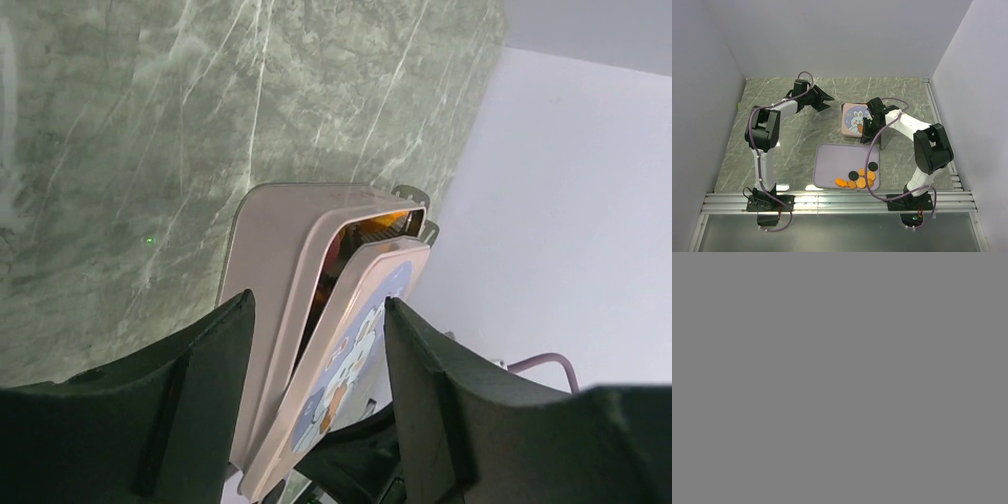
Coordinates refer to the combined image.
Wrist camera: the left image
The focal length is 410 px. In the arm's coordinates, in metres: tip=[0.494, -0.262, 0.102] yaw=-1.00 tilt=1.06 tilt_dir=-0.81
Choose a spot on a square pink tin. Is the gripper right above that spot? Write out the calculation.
Square pink tin: at (274, 273)
Going straight down, the gripper lands at: (159, 232)
Gap right in the image ~ 0.033 m
Gap up in the image ~ -0.035 m
Image right, in the arm's axes = (cos(yaw), sin(yaw)) = (cos(-1.00), sin(-1.00)) = (0.540, -0.841)
Image up, in the arm's axes = (-sin(yaw), cos(yaw)) = (0.841, 0.540)
Move = gap right * image right + gap up * image up = 0.033 * (0.540, -0.841) + (-0.035) * (0.841, 0.540) = (-0.012, -0.047) m
Target = tip + move = (0.494, -0.262) + (-0.012, -0.047) = (0.482, -0.309) m
Distance to move = sqrt((-0.012)**2 + (-0.047)**2) = 0.049 m
Lined up (within 0.02 m)? 0.049 >= 0.02, so no
